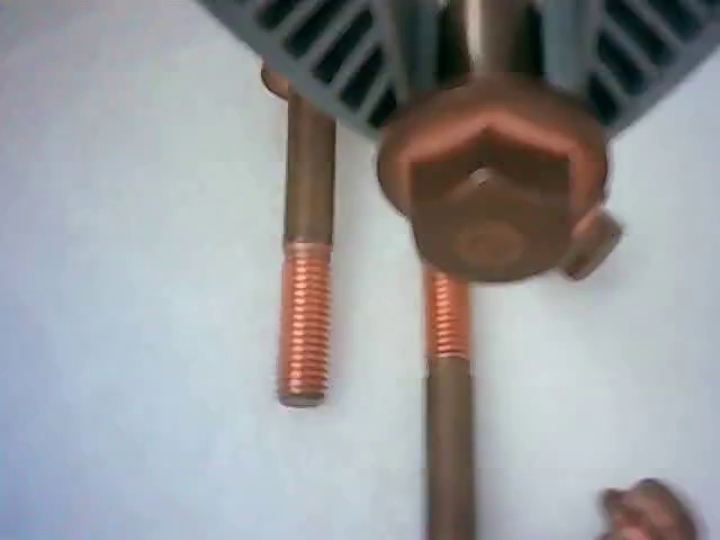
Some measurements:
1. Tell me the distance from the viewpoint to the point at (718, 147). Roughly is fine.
I'd say 0.19 metres.
